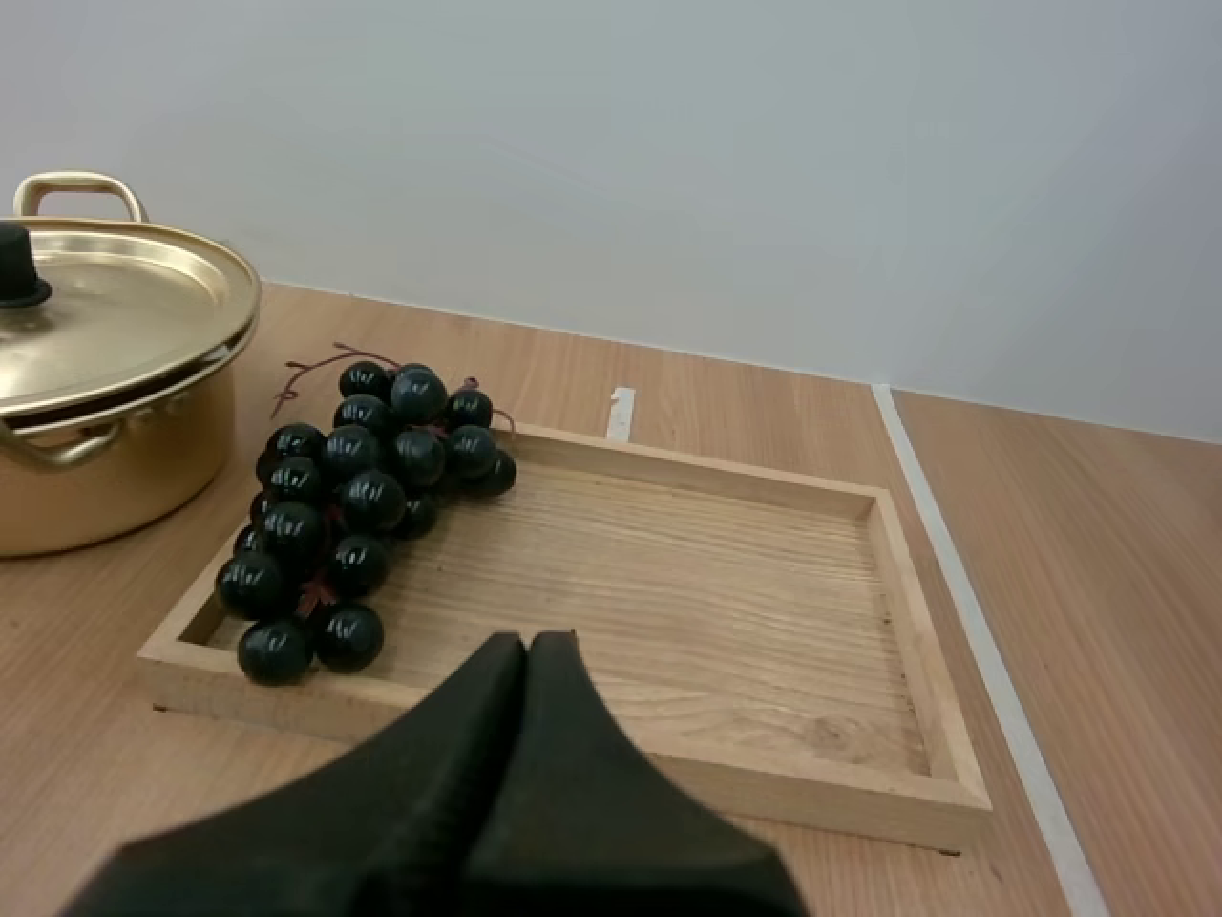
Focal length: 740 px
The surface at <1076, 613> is 0.0 centimeters above the work surface.
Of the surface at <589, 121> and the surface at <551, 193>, the surface at <589, 121> is higher.
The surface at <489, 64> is 15.0 centimeters above the work surface.
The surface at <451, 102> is 12.8 centimeters above the work surface.
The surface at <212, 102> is 10.7 centimeters above the work surface.
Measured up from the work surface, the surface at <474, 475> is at 3.5 centimeters.
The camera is 22.0 centimeters above the work surface.
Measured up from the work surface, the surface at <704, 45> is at 17.6 centimeters.
